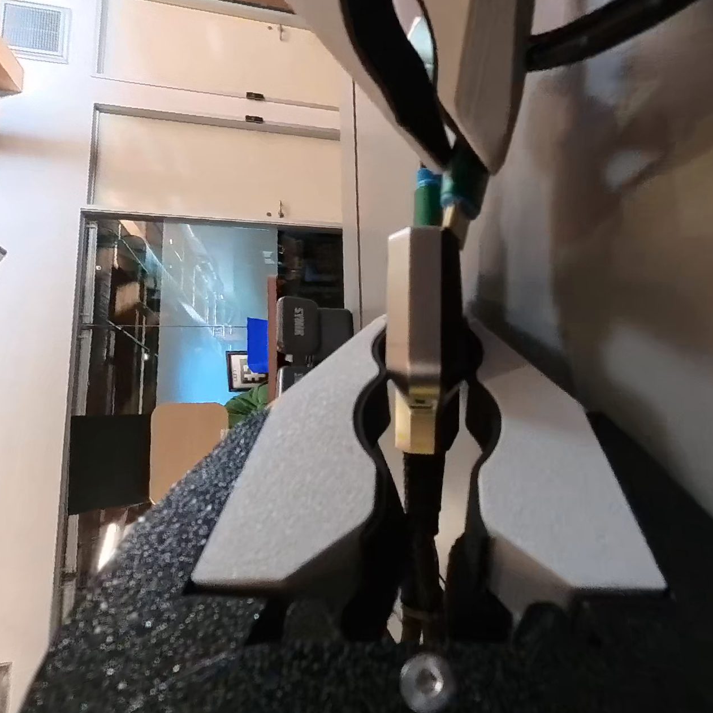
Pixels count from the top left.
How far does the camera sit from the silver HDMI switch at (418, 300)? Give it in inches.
4.0
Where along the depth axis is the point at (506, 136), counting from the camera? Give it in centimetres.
10.5
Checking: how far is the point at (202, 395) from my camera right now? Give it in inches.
155.1
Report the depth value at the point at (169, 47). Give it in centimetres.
447.7
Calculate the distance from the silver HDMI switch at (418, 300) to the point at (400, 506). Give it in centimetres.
6.1
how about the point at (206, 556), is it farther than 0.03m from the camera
Yes
